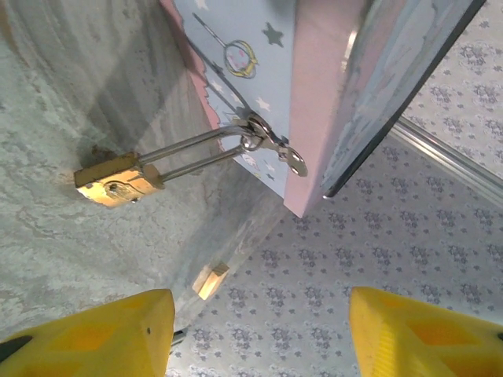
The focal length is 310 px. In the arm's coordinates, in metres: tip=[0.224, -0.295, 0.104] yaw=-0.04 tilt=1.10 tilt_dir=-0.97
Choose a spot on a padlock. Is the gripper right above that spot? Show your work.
Padlock: pixel (118, 182)
Spot straight below the gripper: (72, 137)
Gap right in the picture: about -0.001 m
Gap up in the picture: about -0.015 m
Picture right, in the arm's axes = (cos(yaw), sin(yaw)) = (cos(-0.04), sin(-0.04)) = (0.999, -0.040)
Picture up, in the arm's axes = (-sin(yaw), cos(yaw)) = (0.040, 0.999)
Move = gap right * picture right + gap up * picture up = -0.001 * (0.999, -0.040) + (-0.015) * (0.040, 0.999) = (-0.002, -0.015) m
Goal = tip + move = (0.224, -0.295) + (-0.002, -0.015) = (0.222, -0.310) m
Length of the move = sqrt((-0.002)^2 + (-0.015)^2) = 0.015 m
Lined up (within 0.02 m)? 0.015 < 0.02, so yes
